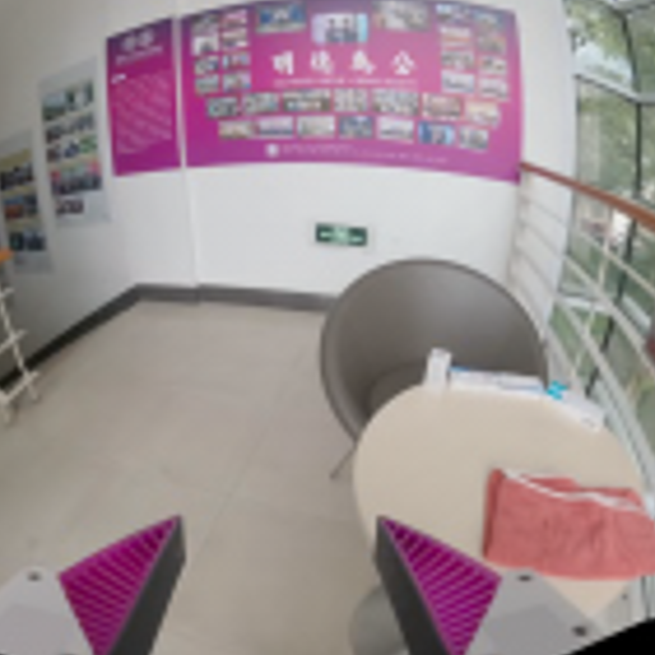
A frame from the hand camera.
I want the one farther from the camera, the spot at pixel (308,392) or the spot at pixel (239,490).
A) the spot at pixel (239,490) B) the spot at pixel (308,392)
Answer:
B
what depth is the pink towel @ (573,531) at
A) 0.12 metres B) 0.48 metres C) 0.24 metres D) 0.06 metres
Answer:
B
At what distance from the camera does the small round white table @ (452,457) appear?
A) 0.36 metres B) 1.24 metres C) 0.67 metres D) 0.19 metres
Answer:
C
